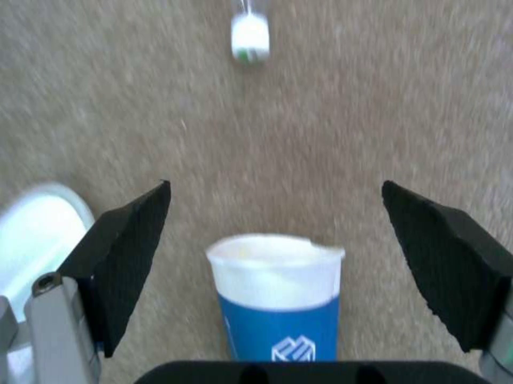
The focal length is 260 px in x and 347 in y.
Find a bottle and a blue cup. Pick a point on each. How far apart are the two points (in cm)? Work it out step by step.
Bottle: pixel (250, 24), depth ≈ 21.8 cm
Blue cup: pixel (277, 280), depth ≈ 14.8 cm
Gap in the image plane ≈ 14.5 cm
Depth gap = 21.8 - 14.8 = 7.0 cm
Total distance = √(gap in the image plane² + depth gap²) = √(14.5² + 7.0²) = 16.1 cm
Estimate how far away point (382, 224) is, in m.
0.22
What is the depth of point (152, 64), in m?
0.25
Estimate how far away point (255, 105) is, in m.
0.24
